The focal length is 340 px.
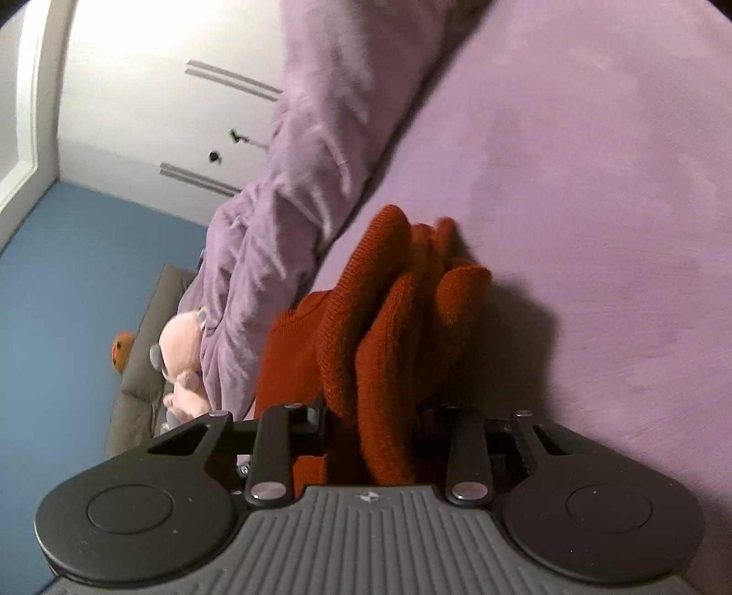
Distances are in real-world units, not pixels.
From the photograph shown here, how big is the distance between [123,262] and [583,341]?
2539mm

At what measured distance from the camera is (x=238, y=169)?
6.683 feet

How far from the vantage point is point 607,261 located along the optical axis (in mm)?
119

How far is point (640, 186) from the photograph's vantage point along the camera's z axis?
0.346 ft

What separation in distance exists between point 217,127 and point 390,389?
2.25 meters

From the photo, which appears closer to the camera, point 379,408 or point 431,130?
point 379,408

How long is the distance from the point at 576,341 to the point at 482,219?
0.11 meters

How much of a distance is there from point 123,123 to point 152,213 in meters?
0.79

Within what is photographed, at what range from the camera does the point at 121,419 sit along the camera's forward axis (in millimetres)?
1260

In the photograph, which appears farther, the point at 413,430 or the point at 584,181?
the point at 584,181

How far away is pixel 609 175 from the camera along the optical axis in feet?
0.40

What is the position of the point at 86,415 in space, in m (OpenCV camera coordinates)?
(-1.610, 0.594, 1.370)

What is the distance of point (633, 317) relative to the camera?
0.10 meters

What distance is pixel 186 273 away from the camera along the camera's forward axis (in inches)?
73.93

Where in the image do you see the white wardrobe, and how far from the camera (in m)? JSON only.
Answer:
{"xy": [151, 105], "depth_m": 1.533}

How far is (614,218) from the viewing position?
0.387 ft

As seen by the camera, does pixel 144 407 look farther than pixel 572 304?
Yes

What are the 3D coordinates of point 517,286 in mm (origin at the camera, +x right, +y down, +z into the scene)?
(77, -13, 166)
